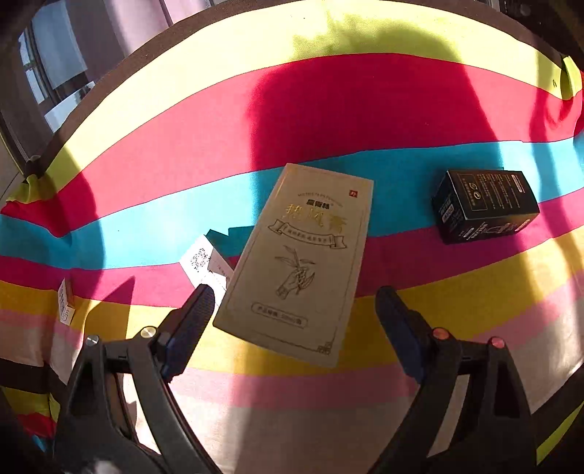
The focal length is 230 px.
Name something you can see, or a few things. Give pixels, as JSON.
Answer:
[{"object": "cream box", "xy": [296, 263]}]

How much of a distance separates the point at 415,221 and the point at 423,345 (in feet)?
0.336

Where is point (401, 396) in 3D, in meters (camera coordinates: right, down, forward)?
(0.056, 0.087, 0.083)

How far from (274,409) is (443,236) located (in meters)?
0.153

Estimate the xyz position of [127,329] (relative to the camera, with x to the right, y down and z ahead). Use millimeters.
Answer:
(-152, 92, 148)

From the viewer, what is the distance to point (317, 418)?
8.8 cm

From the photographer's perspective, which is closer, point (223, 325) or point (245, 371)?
point (223, 325)

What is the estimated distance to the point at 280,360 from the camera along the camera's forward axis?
113mm

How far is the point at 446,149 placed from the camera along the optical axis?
0.400ft

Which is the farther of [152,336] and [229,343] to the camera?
[229,343]

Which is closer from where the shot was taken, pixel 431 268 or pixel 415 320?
pixel 415 320

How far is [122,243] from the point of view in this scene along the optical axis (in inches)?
7.08

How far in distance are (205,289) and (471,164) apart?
0.625 ft

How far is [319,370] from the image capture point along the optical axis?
0.105 m

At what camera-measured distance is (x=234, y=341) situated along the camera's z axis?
0.125 meters

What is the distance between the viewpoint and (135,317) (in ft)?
0.505

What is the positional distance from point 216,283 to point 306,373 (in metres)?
0.084

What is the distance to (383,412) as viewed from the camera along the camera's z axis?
0.081 m
